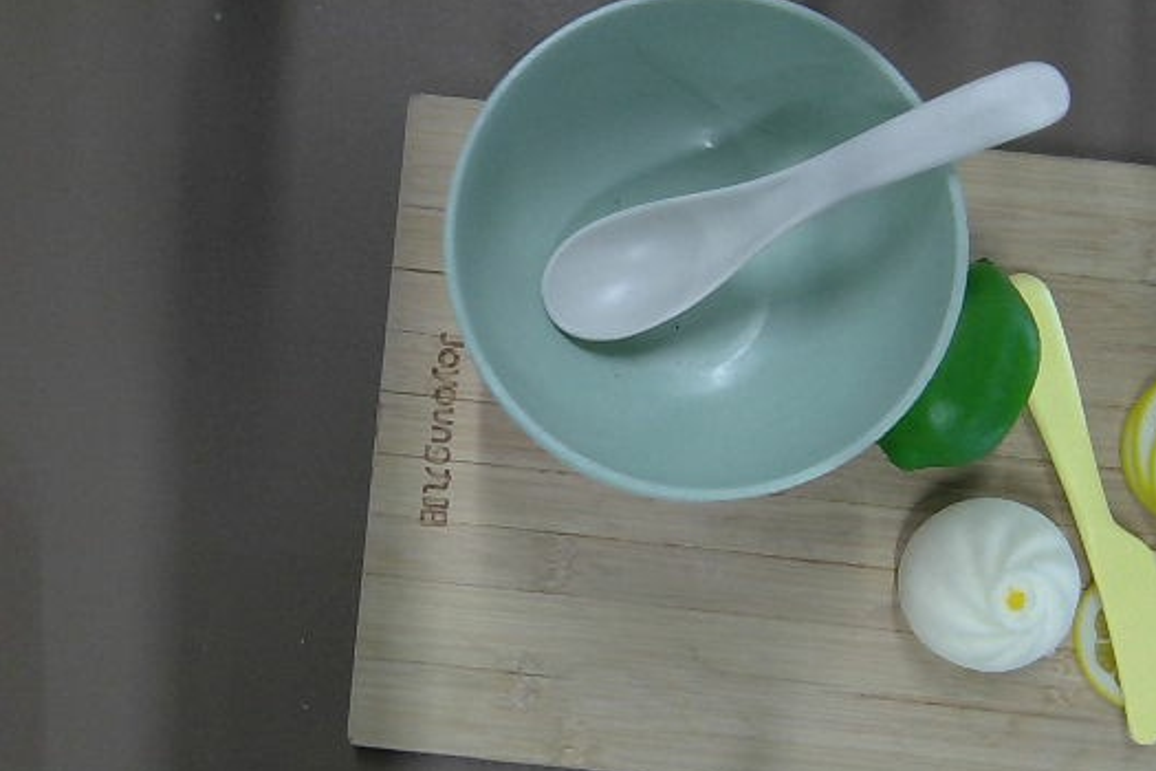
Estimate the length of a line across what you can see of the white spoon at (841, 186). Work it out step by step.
True size ≈ 14.8 cm
Opposite edges: (547, 304), (1069, 96)
Size in pixels = √((1069 − 547)² + (304 − 96)²) = 562 px
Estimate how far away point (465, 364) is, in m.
0.368
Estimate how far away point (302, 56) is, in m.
0.382
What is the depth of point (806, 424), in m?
0.283
